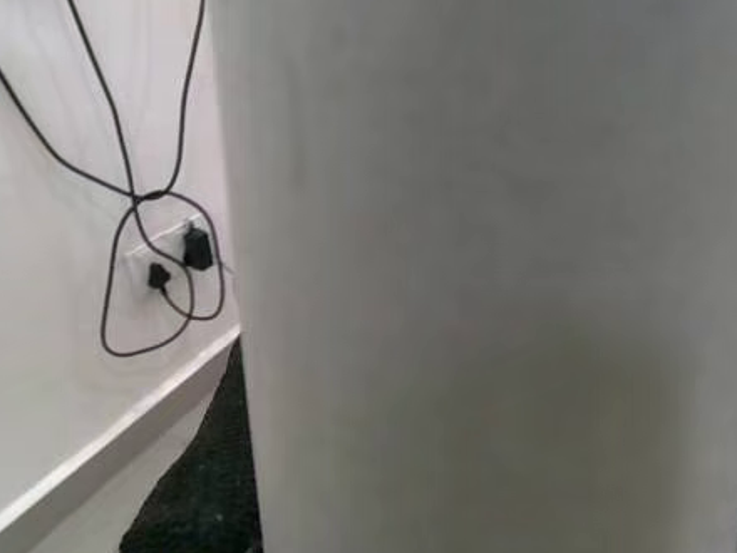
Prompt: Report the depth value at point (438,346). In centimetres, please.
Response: Looks like 5.4 centimetres.

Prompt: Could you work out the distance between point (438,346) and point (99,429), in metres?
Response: Around 1.017 metres.

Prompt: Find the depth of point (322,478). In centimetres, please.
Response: Close to 6.2 centimetres.

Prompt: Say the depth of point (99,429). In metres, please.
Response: It's about 0.969 metres away.

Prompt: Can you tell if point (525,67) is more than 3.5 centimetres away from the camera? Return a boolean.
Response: true

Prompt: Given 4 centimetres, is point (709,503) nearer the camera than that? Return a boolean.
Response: false

